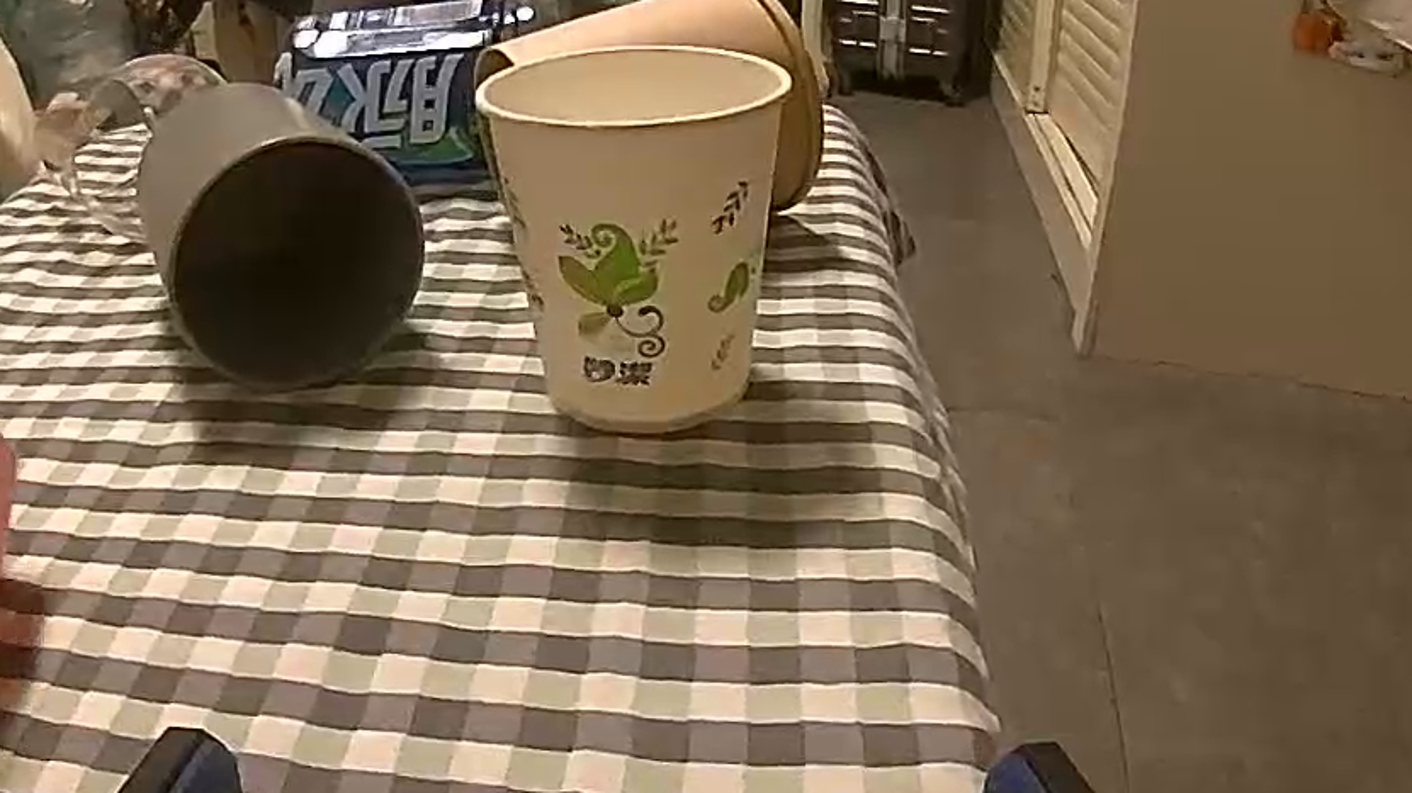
To wedge a folded napkin into the gap between the white leaf-print cup at (x=643, y=238) and the grey cup at (x=286, y=247), which side of the white leaf-print cup at (x=643, y=238) should it go against, from the camera's view: right or left?
=> left
Would moving the white leaf-print cup at (x=643, y=238) a bit to the left, as the camera sees it, bring it sideways closer to the grey cup at (x=286, y=247)?
=> yes
